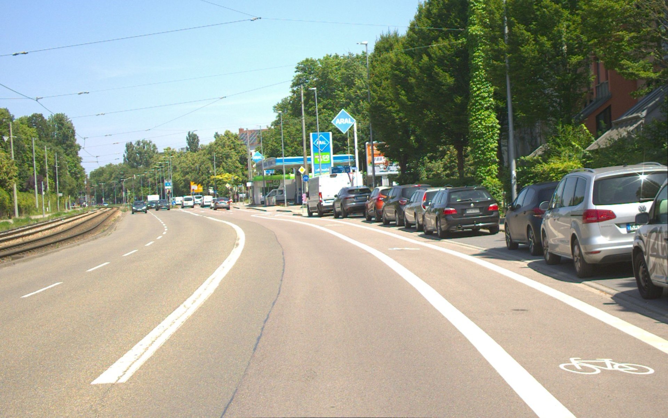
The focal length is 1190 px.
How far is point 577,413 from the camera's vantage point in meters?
8.35

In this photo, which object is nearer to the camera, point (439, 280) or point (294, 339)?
point (294, 339)

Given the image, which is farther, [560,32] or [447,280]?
[560,32]

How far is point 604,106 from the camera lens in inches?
1736

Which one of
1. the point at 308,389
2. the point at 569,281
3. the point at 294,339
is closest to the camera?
the point at 308,389

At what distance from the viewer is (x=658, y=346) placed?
1187 cm

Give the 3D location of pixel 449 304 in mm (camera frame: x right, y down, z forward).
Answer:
(1538, 1295, 15607)

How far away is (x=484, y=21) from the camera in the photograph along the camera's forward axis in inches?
1921

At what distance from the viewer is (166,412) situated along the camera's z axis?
8413mm

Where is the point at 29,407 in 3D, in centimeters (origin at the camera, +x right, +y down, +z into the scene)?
(-225, 149, 885)

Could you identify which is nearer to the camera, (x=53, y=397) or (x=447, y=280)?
(x=53, y=397)

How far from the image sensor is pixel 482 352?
37.1 ft

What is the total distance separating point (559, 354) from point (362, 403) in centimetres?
327

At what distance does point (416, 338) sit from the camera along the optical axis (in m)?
12.3

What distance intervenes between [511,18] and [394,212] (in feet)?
41.3

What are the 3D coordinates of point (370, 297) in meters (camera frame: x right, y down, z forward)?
(0.53, 1.28, 16.63)

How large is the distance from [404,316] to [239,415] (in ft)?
20.8

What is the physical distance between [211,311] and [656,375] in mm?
6536

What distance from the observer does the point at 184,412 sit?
8.43 m

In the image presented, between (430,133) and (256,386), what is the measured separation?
57.8 meters

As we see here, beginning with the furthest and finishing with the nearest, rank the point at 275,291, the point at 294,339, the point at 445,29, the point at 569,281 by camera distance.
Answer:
the point at 445,29 > the point at 569,281 > the point at 275,291 > the point at 294,339

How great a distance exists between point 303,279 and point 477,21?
104 feet

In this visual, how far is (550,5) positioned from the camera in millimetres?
39119
